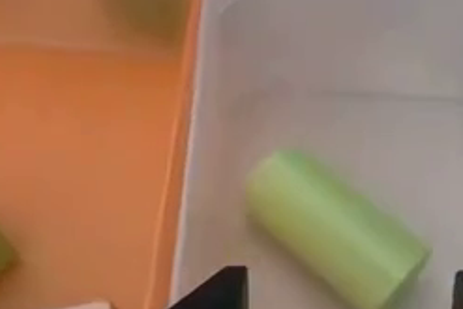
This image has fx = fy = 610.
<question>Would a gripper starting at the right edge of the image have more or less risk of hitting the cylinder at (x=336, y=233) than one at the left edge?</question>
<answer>More.</answer>
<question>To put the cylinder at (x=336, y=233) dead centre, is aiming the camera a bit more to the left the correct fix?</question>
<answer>No.</answer>
